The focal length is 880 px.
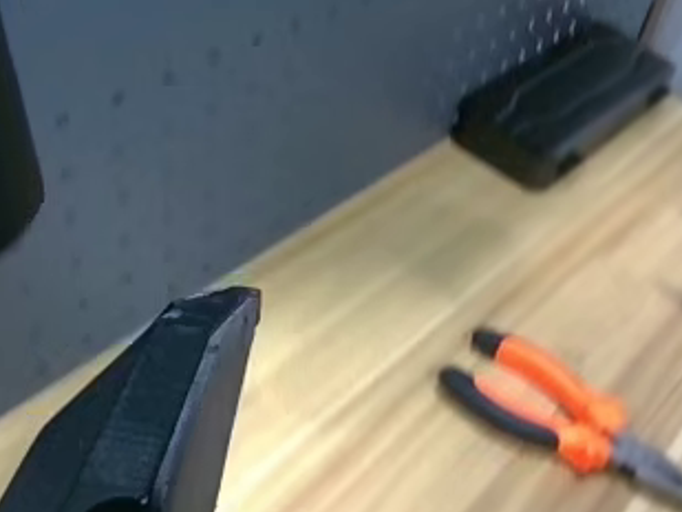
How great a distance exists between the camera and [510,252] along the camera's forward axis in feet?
1.75

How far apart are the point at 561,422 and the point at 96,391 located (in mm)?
365

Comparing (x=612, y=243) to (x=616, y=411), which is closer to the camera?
(x=616, y=411)

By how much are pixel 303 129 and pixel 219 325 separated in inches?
13.76

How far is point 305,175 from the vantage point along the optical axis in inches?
18.62

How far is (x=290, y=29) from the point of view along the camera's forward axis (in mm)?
403

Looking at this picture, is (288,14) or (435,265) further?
(435,265)

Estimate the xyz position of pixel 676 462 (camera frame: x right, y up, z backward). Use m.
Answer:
(0.170, -0.105, -0.419)

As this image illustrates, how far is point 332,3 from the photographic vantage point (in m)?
0.41

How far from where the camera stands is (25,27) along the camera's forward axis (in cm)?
29.9

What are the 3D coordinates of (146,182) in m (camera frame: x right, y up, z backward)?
(-0.081, 0.030, -0.378)

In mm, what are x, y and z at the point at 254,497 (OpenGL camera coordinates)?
(-39, -109, -389)

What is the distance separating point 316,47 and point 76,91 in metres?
0.13

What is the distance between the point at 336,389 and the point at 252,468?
0.205 ft

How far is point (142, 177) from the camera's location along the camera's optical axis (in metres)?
0.37

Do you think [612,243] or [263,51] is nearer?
[263,51]

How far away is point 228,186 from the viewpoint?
1.391 ft

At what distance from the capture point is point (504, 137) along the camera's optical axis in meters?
0.57

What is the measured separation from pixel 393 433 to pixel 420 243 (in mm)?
147

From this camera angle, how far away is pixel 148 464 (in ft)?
0.28

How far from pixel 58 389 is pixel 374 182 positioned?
0.744 feet
